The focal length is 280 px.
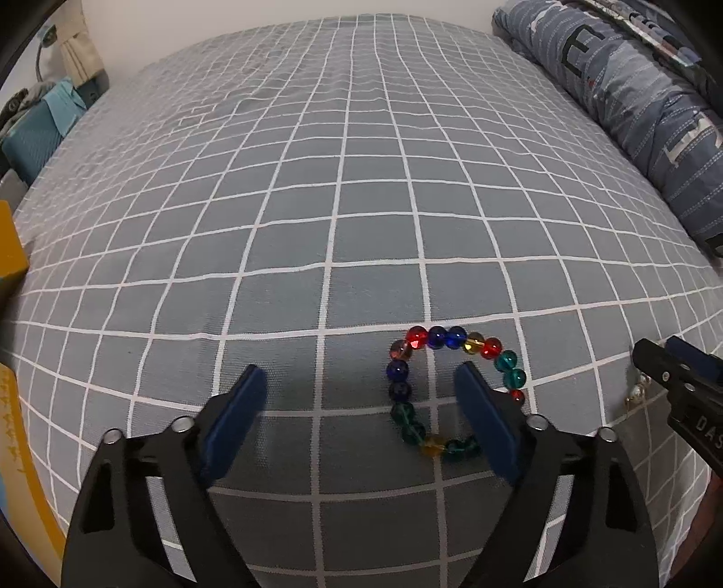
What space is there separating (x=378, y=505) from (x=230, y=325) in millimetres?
106

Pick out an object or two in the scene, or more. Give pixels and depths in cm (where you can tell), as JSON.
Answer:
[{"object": "grey white-checked bedsheet", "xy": [343, 190], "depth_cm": 17.8}, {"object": "rolled blue striped quilt", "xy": [632, 98]}, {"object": "bed", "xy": [343, 148], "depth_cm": 21.0}]

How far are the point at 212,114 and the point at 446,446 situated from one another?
0.43 meters

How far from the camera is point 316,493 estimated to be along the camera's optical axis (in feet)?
0.29

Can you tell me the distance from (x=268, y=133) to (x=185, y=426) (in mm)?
265

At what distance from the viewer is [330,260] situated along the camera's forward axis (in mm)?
146

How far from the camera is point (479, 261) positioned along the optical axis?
147 millimetres

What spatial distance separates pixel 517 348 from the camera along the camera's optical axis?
11.9 centimetres

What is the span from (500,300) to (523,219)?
7.9 cm

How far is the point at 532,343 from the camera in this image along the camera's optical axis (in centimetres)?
12.0

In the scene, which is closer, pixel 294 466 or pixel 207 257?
pixel 294 466

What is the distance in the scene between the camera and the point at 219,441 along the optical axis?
6.5 cm

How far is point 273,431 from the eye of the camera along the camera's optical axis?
0.10 meters

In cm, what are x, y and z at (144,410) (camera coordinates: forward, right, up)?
(10.0, -10.8, -5.7)

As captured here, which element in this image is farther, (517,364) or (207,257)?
(207,257)

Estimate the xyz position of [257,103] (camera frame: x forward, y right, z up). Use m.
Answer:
(0.282, -0.134, 0.254)

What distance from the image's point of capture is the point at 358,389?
112 millimetres

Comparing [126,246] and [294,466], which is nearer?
[294,466]
